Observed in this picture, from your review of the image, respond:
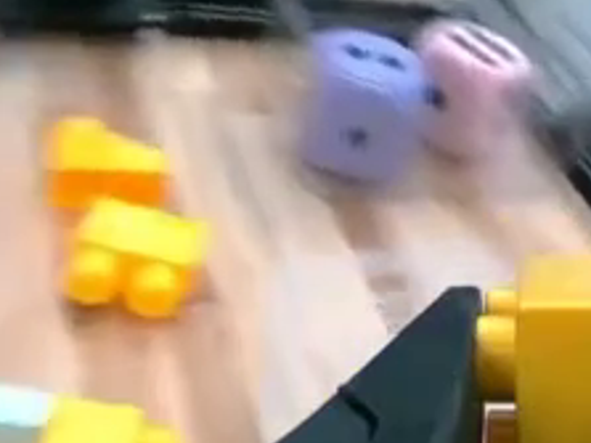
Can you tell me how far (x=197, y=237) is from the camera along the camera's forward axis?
1.692 feet

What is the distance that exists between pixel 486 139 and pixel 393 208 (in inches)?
4.33

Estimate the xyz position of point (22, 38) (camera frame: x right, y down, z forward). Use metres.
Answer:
(-0.194, -0.135, 0.686)

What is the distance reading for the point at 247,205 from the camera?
0.59 m

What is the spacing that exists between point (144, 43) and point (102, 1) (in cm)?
4.3

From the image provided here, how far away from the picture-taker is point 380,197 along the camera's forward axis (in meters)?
0.63

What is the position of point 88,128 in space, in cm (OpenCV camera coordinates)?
(-12.1, -5.8, 56.5)

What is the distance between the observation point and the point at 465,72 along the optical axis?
2.098 ft

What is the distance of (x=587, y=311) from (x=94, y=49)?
2.136 feet

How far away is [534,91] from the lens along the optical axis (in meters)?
0.69

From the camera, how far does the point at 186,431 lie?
0.46m

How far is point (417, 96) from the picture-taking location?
60.0 centimetres

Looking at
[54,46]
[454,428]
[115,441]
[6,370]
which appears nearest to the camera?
[454,428]

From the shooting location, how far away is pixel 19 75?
0.65 m

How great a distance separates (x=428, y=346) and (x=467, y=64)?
1.894ft

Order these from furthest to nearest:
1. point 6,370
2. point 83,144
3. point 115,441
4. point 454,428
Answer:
point 83,144 > point 6,370 > point 115,441 > point 454,428

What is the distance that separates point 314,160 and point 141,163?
12.9 centimetres

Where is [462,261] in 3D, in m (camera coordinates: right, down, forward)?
(0.117, 0.028, 0.598)

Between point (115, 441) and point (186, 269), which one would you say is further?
point (186, 269)

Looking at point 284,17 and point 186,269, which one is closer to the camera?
point 186,269

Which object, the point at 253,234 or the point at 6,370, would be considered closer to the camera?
the point at 6,370

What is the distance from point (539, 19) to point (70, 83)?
2.84m

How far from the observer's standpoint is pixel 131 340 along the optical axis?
492 millimetres
